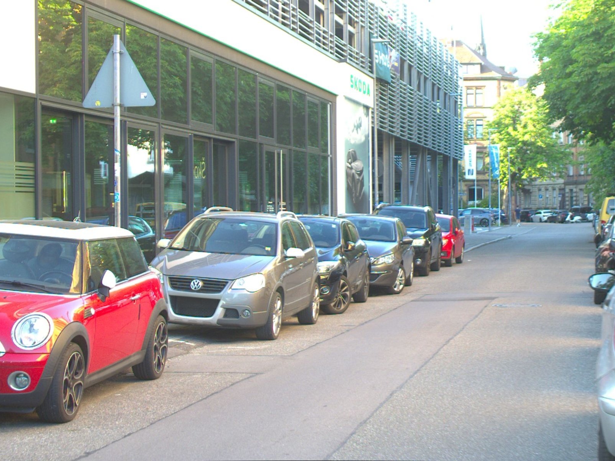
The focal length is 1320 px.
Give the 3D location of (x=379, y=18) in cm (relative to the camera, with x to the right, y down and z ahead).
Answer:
(245, -711, 4435)

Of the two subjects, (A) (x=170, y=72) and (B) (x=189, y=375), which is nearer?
(B) (x=189, y=375)

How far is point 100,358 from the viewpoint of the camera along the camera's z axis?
10366mm

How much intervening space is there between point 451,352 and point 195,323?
305 centimetres

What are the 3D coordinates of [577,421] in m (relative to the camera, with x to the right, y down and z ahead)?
(1.97, 1.38, 9.58)

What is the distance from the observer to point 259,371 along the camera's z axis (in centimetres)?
1291

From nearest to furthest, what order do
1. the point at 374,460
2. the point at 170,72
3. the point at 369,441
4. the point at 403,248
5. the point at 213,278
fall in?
the point at 374,460, the point at 369,441, the point at 213,278, the point at 403,248, the point at 170,72

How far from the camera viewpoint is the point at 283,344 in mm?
15488

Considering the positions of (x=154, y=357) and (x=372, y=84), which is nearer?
(x=154, y=357)

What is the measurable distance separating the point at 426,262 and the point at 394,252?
621cm

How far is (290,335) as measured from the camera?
54.8 ft

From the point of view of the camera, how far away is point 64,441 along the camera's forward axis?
9.14m

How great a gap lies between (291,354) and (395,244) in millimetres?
11131

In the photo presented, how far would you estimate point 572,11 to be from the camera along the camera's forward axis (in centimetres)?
4907

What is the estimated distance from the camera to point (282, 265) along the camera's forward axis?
15.9 metres

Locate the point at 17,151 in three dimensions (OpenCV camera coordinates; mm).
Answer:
(-11341, -3072, 51621)

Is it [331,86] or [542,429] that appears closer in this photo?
[542,429]

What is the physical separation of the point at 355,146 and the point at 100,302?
29.0 metres

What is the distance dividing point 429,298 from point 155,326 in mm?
12487

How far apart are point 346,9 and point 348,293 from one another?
80.7 ft

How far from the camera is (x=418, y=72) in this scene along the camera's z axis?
53.8 metres

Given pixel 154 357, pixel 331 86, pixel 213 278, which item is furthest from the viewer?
pixel 331 86

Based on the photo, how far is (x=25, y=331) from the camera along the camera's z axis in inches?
376
